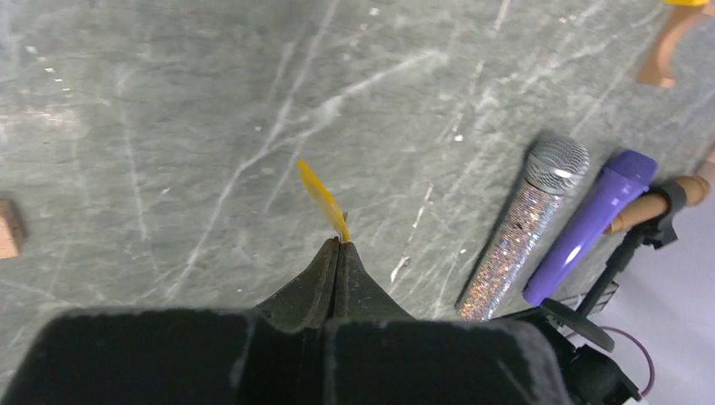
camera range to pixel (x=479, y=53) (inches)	10
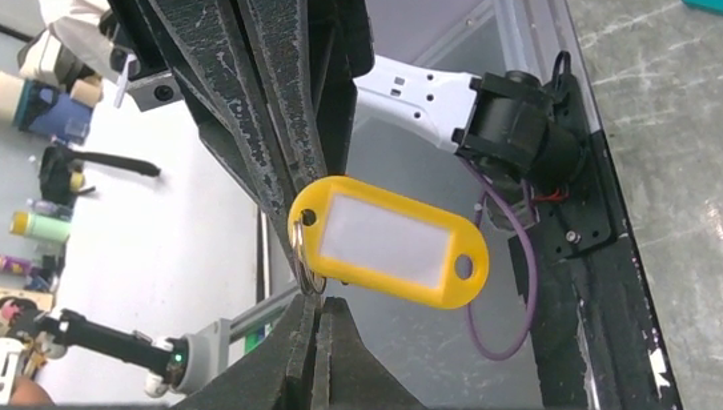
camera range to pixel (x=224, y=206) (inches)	112
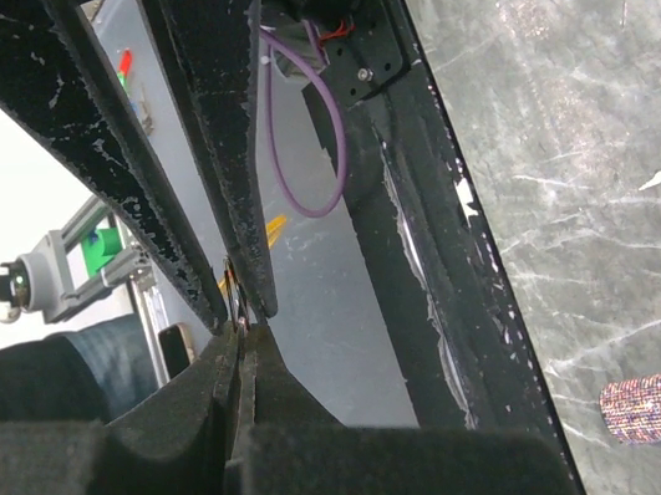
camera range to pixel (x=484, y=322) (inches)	17
